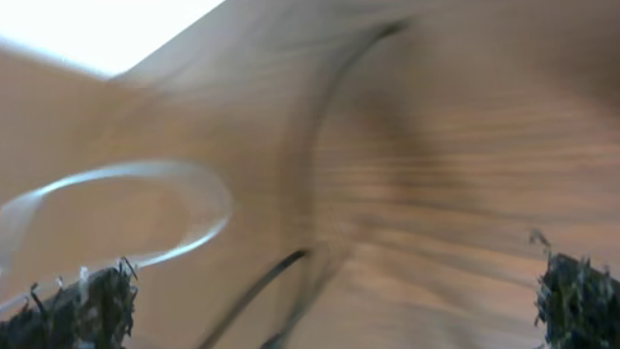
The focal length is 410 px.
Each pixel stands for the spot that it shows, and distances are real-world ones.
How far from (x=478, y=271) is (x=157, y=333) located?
0.385 m

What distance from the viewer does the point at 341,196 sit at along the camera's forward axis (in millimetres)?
295

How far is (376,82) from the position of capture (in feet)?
0.948

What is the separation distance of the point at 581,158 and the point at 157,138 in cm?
51.8

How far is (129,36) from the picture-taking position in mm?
657

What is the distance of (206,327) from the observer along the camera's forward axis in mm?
398

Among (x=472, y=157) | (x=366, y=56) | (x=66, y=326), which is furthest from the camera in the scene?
(x=366, y=56)

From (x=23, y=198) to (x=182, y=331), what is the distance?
0.598m

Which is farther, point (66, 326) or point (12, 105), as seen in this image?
point (12, 105)

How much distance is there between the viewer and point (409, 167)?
25.6 centimetres

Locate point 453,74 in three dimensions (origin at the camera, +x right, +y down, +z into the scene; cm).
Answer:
(8.7, -6.0, 24.2)

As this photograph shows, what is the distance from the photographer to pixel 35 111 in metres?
0.843

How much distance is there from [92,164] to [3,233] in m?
0.210

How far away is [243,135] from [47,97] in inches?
26.19

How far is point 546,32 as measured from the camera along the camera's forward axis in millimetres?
205

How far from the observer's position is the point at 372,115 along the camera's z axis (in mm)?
286

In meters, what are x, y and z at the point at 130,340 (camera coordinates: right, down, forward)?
(-0.219, 0.202, 0.520)

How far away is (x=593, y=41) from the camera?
0.616 feet

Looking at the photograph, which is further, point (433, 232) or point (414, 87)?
point (414, 87)

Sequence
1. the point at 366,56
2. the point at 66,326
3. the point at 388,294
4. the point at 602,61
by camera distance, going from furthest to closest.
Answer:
the point at 366,56 → the point at 388,294 → the point at 602,61 → the point at 66,326

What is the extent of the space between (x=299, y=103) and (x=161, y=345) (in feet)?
1.009

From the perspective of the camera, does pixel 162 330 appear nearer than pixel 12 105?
Yes

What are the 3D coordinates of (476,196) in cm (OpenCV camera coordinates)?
(9.0, 1.2, 22.0)
